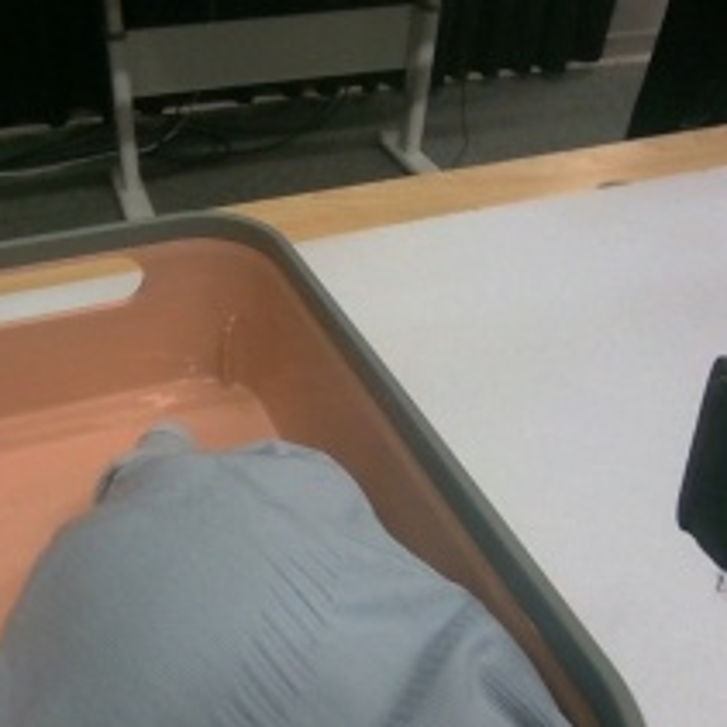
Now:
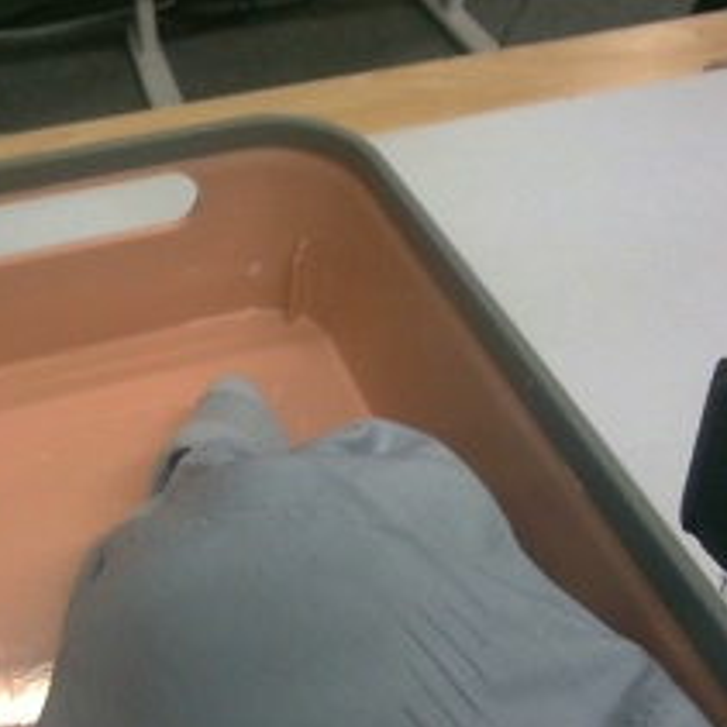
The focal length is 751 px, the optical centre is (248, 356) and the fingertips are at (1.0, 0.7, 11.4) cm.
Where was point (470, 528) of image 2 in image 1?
[337, 505]
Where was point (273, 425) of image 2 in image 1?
[198, 454]
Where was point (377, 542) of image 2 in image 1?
[259, 510]
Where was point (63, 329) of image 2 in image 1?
[30, 390]
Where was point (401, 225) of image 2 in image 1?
[301, 292]
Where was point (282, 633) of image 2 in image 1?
[176, 570]
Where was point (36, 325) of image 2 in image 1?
[6, 386]
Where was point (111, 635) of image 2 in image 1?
[46, 591]
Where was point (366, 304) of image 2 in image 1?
[282, 363]
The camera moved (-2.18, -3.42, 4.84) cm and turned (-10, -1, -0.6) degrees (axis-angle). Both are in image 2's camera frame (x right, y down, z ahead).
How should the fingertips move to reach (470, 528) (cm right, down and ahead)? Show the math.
Same point in image 1: (337, 505)
Lens distortion: small
With the camera's turn undone = (337, 505) rotated by (10, 1, 0.6) degrees = (348, 373)
Shift in y = 373 - 528 = -155 px
Pixels from centre = 373 - 356 = 17 px
Depth = (focal length × move down - pixels from centre × move ahead) / shift = (751 × (-3.42) - 17 × 4.84) / (-155) = (-2568.42 - 82.28) / (-155) = -2650.7 / (-155) = 17.1 cm
Right of the camera = (x - centre x) × depth / focal length = (470 - 248) × 17.1 / 751 = 5.1 cm
Down from the camera = (y - centre y) × depth / focal length = (528 - 356) × 17.1 / 751 = 3.9 cm
Offset = (right, down, depth) - fingertips = (5.1, 3.9, 17.1) - (1.0, 0.7, 11.4) = (4.1, 3.2, 5.7) cm
Would closing now pinch that exact spot? no
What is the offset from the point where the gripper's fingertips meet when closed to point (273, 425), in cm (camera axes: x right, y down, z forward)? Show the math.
Same point in image 1: (198, 454)
Lens distortion: small
With the camera's turn undone = (198, 454) rotated by (10, 1, 0.6) degrees = (211, 322)
Shift in y = 322 - 425 = -103 px
Pixels from centre = 322 - 356 = -34 px
Depth = (focal length × move down - pixels from centre × move ahead) / shift = (751 × (-3.42) - (-34) × 4.84) / (-103) = (-2568.42 - (-164.56)) / (-103) = -2403.86 / (-103) = 23.3 cm
Right of the camera = (x - centre x) × depth / focal length = (273 - 248) × 23.3 / 751 = 0.8 cm
Down from the camera = (y - centre y) × depth / focal length = (425 - 356) × 23.3 / 751 = 2.1 cm
Offset = (right, down, depth) - fingertips = (0.8, 2.1, 23.3) - (1.0, 0.7, 11.4) = (-0.2, 1.4, 11.9) cm
Would closing now pinch that exact spot? no
